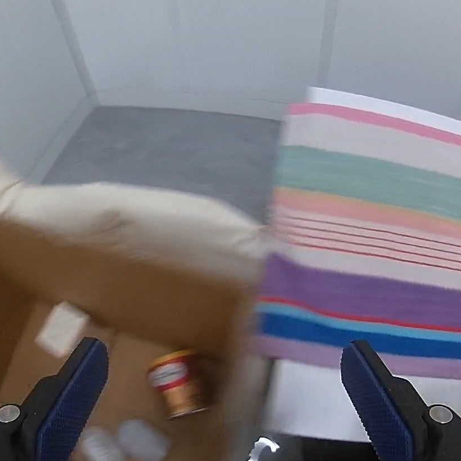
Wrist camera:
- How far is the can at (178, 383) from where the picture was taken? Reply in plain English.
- It's roughly 12.4 in from the lens.
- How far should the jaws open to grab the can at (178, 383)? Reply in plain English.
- Close to 1.9 in.
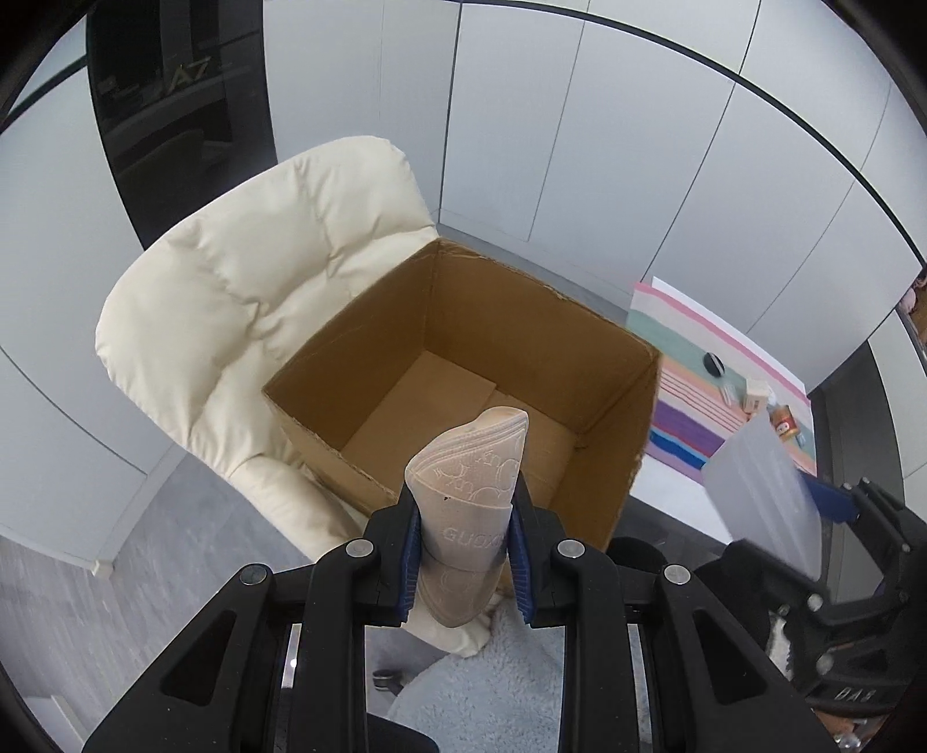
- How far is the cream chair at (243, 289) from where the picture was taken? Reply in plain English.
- It's roughly 14.1 in from the lens.
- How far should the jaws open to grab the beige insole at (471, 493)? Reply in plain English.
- Close to 1.0 in.
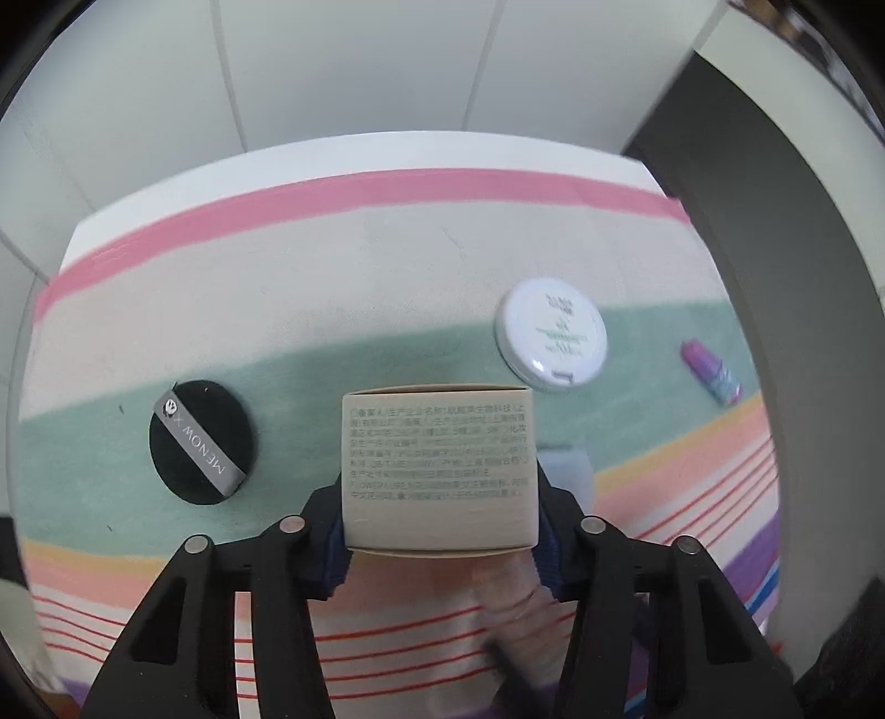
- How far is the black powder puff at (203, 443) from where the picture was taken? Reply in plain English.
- It's roughly 4.4 in from the lens.
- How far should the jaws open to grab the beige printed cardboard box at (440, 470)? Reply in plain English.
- Close to 2.0 in.
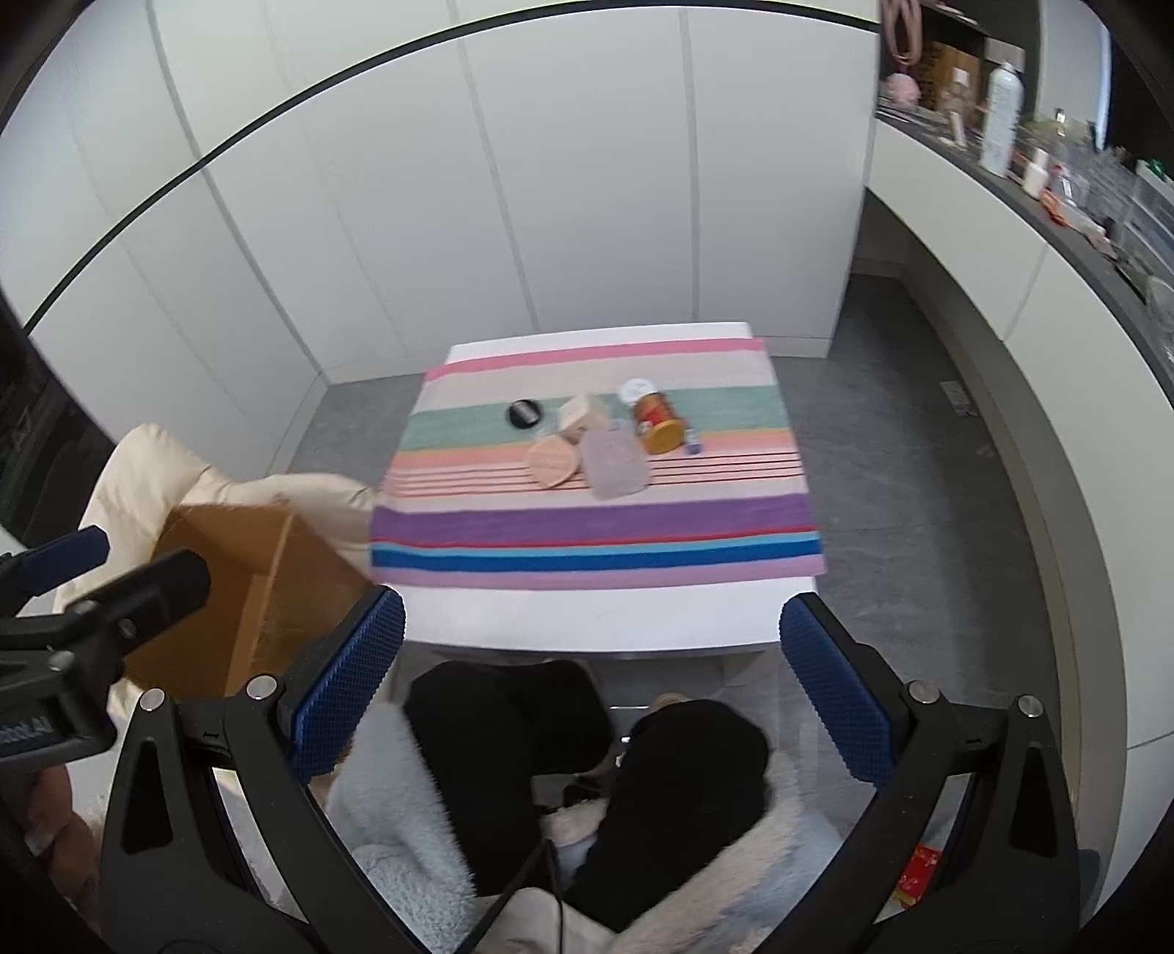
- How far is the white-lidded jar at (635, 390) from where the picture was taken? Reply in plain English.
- It's roughly 25.9 in from the lens.
